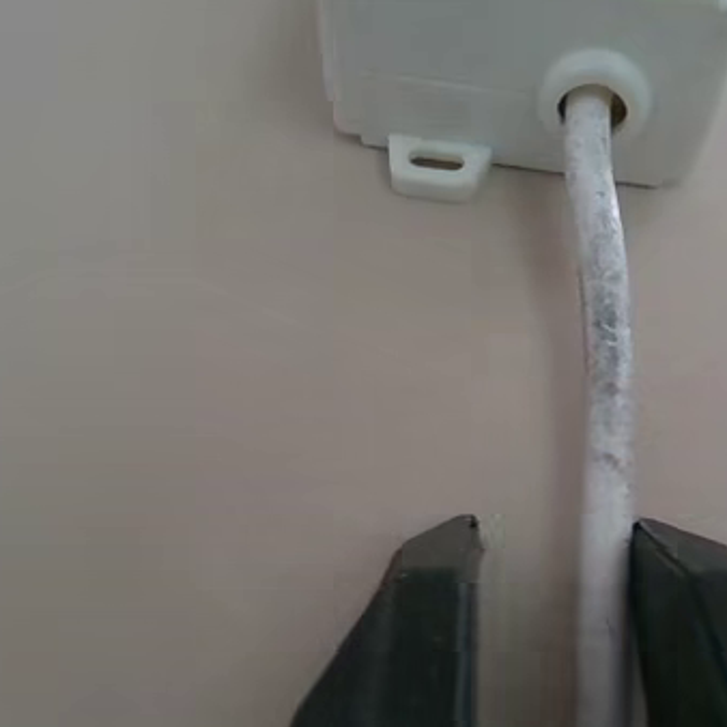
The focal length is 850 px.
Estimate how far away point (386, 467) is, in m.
0.106
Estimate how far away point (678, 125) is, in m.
0.114
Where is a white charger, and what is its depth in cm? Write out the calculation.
Location: (454, 61)
Opposite edges: (325, 82), (723, 82)
Span in pixels = 723 - 325 = 398 px
Physical span ≈ 5.2 cm
Depth = focal length · physical span / span in pixels = 850 · 5.2 / 398 = 11.1 cm
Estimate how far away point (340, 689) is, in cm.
6.9
